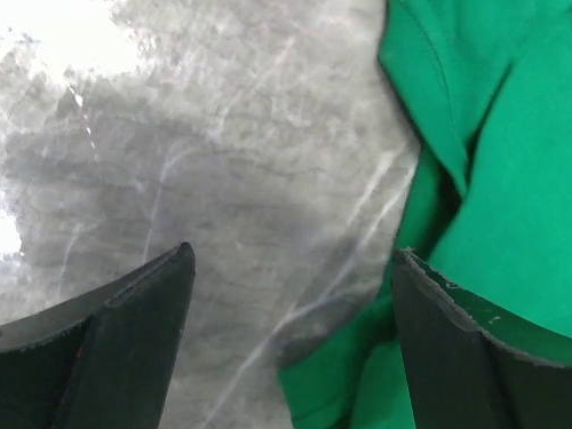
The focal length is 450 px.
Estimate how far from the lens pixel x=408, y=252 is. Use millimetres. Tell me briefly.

Along the camera's viewing axis, pixel x=408, y=252 is 141mm out.

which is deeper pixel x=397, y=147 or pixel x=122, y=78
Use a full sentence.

Between pixel x=397, y=147 and pixel x=122, y=78, the object deeper in the scene is pixel x=397, y=147.

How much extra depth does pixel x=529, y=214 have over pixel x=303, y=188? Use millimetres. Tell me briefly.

The difference in camera distance, pixel x=529, y=214 minus pixel x=303, y=188, is 45mm.

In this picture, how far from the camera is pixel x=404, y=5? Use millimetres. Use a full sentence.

The distance from the camera to pixel x=404, y=5 comes out to 160mm.

